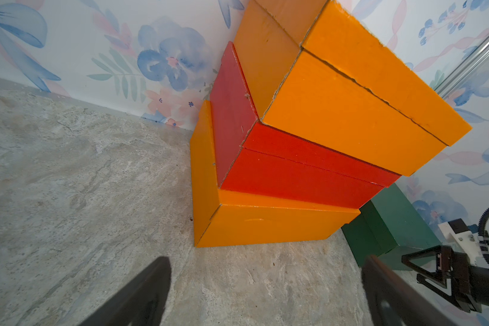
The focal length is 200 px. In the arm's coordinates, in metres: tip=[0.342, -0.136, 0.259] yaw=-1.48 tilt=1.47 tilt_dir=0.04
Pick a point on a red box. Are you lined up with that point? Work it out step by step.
Red box: at (269, 163)
Where the gripper would land if lowered straight down: below the image
Error right in the image ≈ 0.033 m
Error up in the image ≈ 0.163 m
Image right, in the arm's axes = (cos(yaw), sin(yaw)) = (cos(-1.48), sin(-1.48)) = (0.091, -0.996)
Image up, in the arm's axes = (-sin(yaw), cos(yaw)) = (0.996, 0.091)
Move = error right * image right + error up * image up = 0.033 * (0.091, -0.996) + 0.163 * (0.996, 0.091) = (0.165, -0.018) m
Target = tip + move = (0.342, -0.136) + (0.165, -0.018) = (0.507, -0.154) m
Distance to move = sqrt(0.165^2 + (-0.018)^2) = 0.166 m
Lined up (within 0.02 m)? 0.166 >= 0.02, so no
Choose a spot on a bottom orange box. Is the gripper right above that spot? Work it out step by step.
Bottom orange box: at (235, 217)
Where the gripper would land if lowered straight down: below the image
Error right in the image ≈ 0.029 m
Error up in the image ≈ 0.146 m
Image right, in the arm's axes = (cos(yaw), sin(yaw)) = (cos(-1.48), sin(-1.48)) = (0.091, -0.996)
Image up, in the arm's axes = (-sin(yaw), cos(yaw)) = (0.996, 0.091)
Move = error right * image right + error up * image up = 0.029 * (0.091, -0.996) + 0.146 * (0.996, 0.091) = (0.148, -0.016) m
Target = tip + move = (0.342, -0.136) + (0.148, -0.016) = (0.490, -0.152) m
Distance to move = sqrt(0.148^2 + (-0.016)^2) = 0.149 m
Lined up (within 0.02 m)? 0.149 >= 0.02, so no
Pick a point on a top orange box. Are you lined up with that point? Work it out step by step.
Top orange box: at (335, 90)
Where the gripper would land if lowered straight down: below the image
Error right in the image ≈ 0.045 m
Error up in the image ≈ 0.154 m
Image right, in the arm's axes = (cos(yaw), sin(yaw)) = (cos(-1.48), sin(-1.48)) = (0.091, -0.996)
Image up, in the arm's axes = (-sin(yaw), cos(yaw)) = (0.996, 0.091)
Move = error right * image right + error up * image up = 0.045 * (0.091, -0.996) + 0.154 * (0.996, 0.091) = (0.157, -0.031) m
Target = tip + move = (0.342, -0.136) + (0.157, -0.031) = (0.499, -0.167) m
Distance to move = sqrt(0.157^2 + (-0.031)^2) = 0.160 m
Lined up (within 0.02 m)? 0.160 >= 0.02, so no
